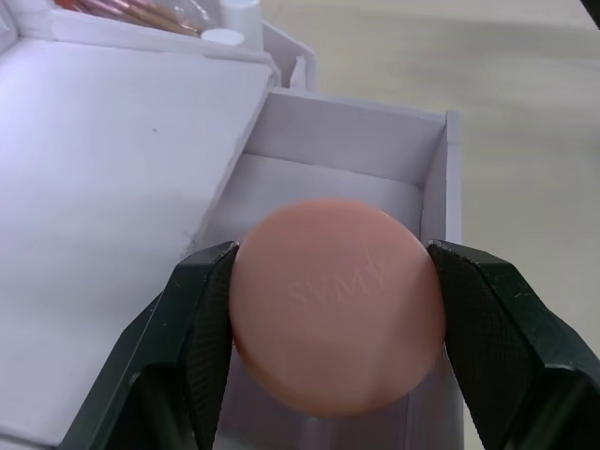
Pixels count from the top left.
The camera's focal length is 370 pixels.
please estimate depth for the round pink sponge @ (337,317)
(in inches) 3.3 inches
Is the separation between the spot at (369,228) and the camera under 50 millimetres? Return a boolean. false
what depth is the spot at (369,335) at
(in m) 0.083 metres
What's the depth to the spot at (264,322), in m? 0.084 metres
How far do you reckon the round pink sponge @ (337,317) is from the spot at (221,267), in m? 0.029 metres
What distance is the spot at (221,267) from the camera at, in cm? 8.6 centimetres
